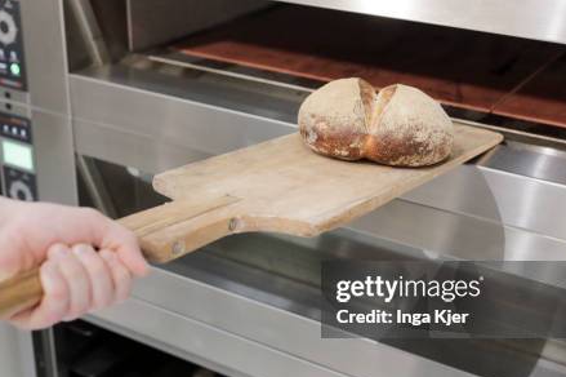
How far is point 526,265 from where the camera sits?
870mm

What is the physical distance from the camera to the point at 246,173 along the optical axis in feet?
2.65

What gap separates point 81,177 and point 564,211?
66 cm

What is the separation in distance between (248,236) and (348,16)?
1.28ft

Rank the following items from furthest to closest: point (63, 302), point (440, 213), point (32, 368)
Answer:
point (32, 368) > point (440, 213) > point (63, 302)

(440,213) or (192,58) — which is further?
(192,58)

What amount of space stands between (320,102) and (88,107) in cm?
40

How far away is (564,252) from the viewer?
2.72 ft

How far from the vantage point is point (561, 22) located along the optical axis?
772mm

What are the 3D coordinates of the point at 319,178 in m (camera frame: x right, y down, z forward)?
(0.03, -0.01, 0.80)

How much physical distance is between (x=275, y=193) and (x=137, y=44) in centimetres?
50

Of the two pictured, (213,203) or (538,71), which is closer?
(213,203)

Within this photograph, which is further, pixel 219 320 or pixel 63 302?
pixel 219 320

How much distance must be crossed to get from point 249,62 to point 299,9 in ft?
0.86

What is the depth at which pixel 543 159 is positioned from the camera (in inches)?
33.5

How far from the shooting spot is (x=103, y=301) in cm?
62

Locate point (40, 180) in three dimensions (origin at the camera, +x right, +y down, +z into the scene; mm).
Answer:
(-352, -12, 1217)

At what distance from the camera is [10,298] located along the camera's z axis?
55cm

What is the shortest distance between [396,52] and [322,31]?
5.3 inches

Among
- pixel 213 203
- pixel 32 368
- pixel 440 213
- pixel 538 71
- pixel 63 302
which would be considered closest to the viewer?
pixel 63 302

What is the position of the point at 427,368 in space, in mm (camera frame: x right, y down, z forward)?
(161, 201, 946)

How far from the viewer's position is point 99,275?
0.61 m

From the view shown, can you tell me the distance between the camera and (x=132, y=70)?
1.12 m
